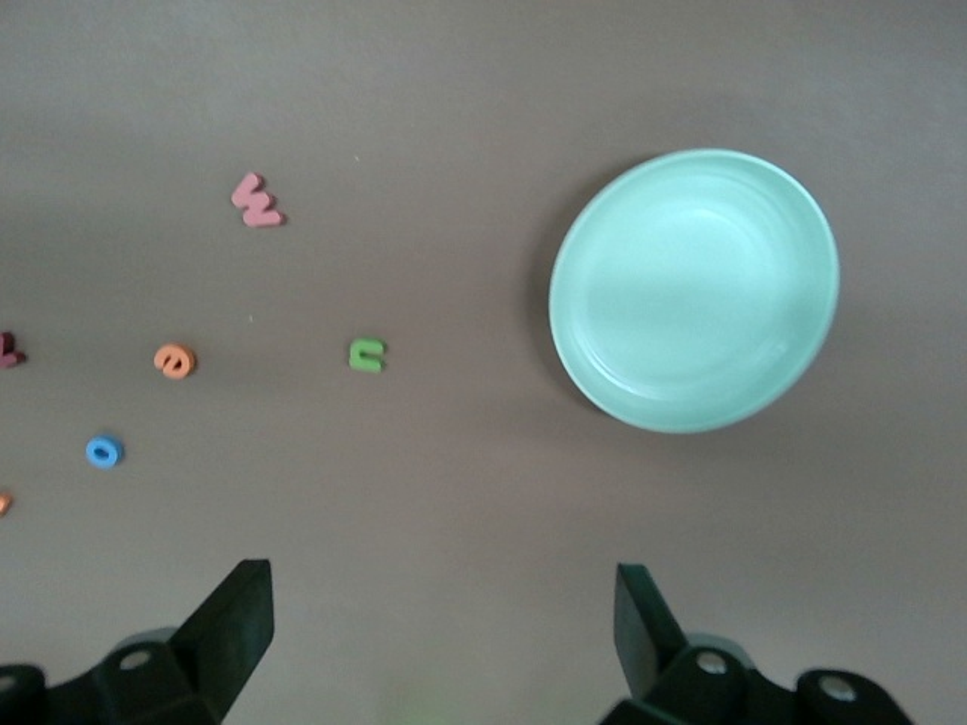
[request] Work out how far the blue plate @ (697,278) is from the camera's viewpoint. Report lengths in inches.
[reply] ~16.4 in
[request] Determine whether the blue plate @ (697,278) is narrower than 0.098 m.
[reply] no
